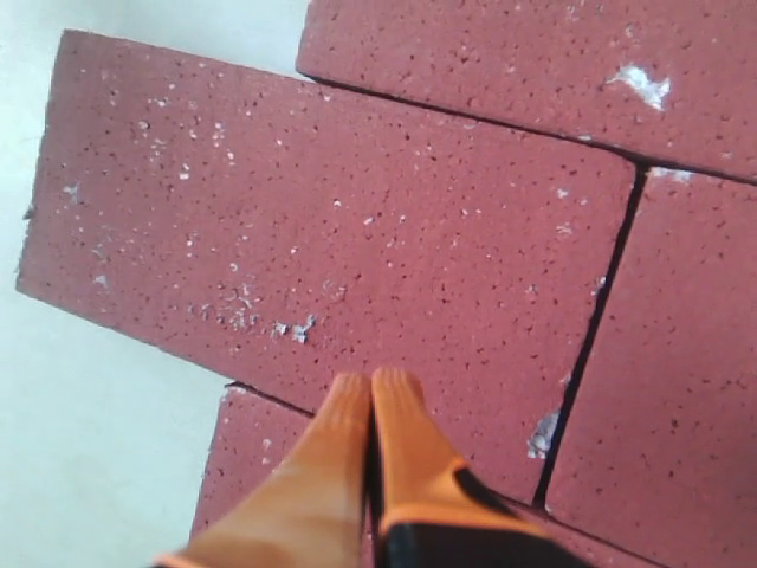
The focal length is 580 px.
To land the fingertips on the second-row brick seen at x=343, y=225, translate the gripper one centimetre to the left, one centimetre up and ten centimetres forward.
